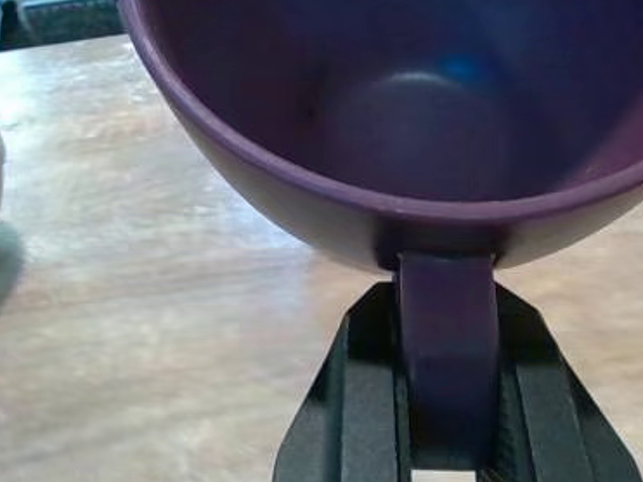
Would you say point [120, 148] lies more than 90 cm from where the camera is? no
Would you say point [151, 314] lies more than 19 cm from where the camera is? yes
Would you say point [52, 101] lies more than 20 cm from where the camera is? yes
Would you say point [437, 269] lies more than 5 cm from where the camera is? yes
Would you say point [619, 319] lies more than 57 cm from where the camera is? no
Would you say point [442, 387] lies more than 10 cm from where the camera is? no
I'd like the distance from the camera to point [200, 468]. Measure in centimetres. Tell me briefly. Close to 23.0 cm.
